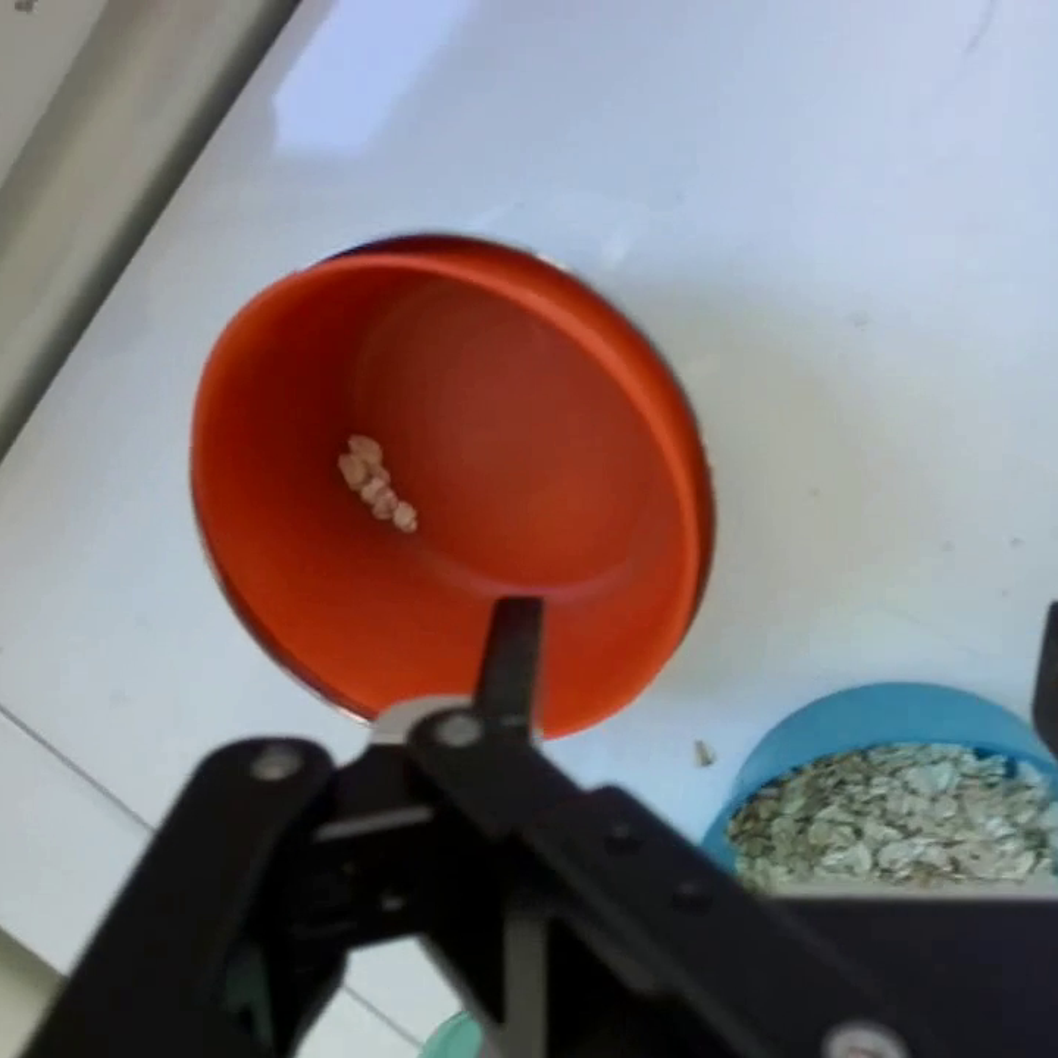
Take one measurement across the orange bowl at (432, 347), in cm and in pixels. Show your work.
Actual size ≈ 12.4 cm
Edge pixels: (191, 456), (712, 506)
Apparent size = √((712 − 191)² + (506 − 456)²) = 523 px
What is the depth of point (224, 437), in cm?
26.0
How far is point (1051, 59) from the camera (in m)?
0.240
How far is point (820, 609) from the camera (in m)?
0.297
